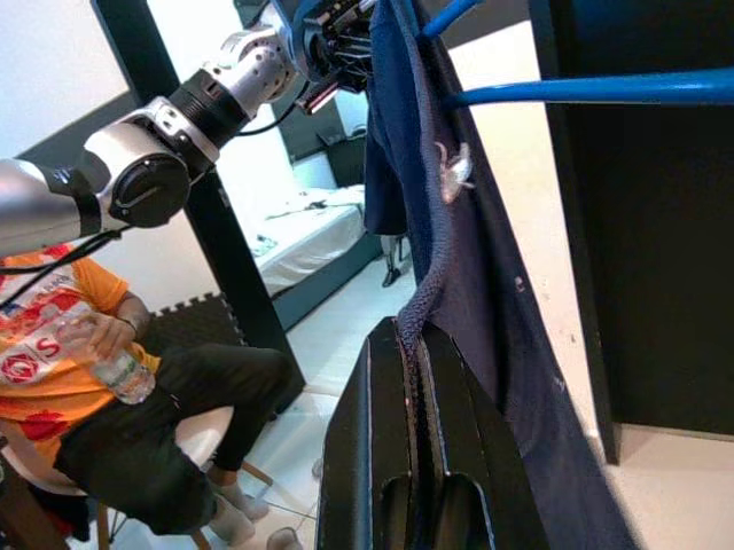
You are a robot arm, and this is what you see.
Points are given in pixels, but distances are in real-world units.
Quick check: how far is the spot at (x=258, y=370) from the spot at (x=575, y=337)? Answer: Approximately 74.7 centimeters.
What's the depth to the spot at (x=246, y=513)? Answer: Estimated at 124.6 centimeters.
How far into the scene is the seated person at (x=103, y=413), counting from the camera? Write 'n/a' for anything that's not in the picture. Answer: It's about 96.8 centimeters away.
